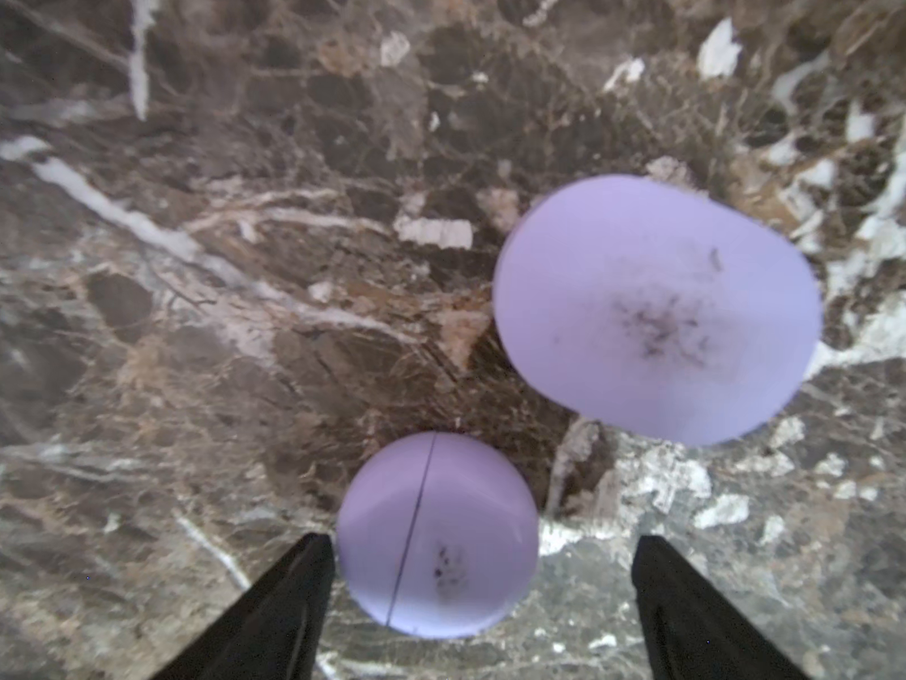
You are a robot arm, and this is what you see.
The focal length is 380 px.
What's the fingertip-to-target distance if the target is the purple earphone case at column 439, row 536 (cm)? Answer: Looks like 1.7 cm.
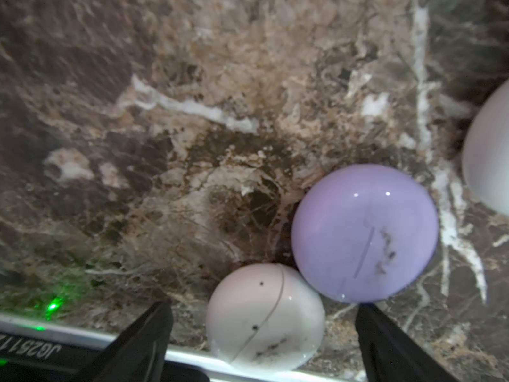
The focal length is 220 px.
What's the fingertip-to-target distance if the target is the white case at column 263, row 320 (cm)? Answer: Looks like 1.8 cm.
